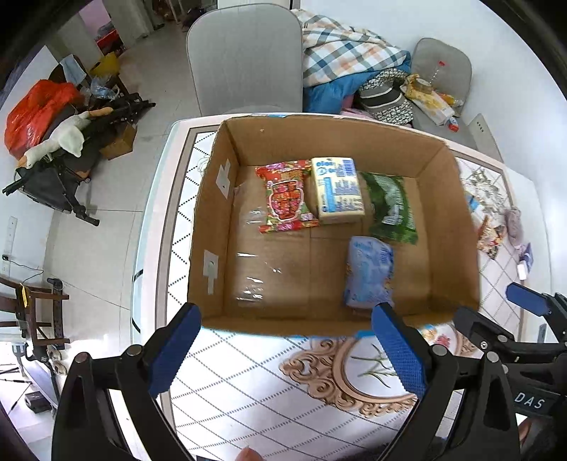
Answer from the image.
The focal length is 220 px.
> Pixel [380, 107] and pixel [303, 418]: distance? Report lengths in centimeters. Digits only.
105.0
> Could you estimate how far pixel [121, 189] is from the camera? Report lengths in centimeters. Digits only.
112.8
> Who's closer to the camera, pixel [426, 130] or pixel [324, 233]?
pixel [324, 233]
